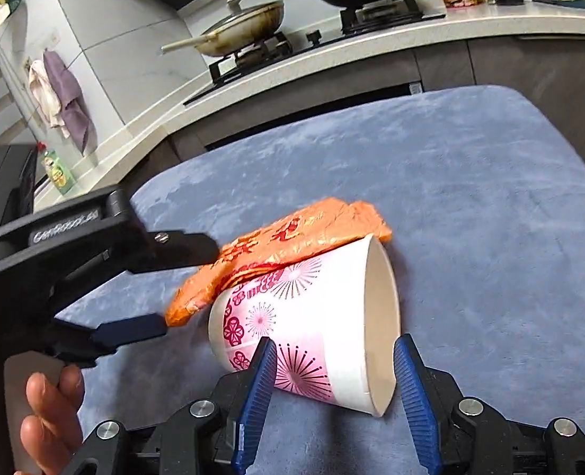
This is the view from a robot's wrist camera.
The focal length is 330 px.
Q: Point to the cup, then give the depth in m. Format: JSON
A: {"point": [311, 322], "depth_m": 0.132}
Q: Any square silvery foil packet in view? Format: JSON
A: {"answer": false}
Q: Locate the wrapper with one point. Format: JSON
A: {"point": [279, 247]}
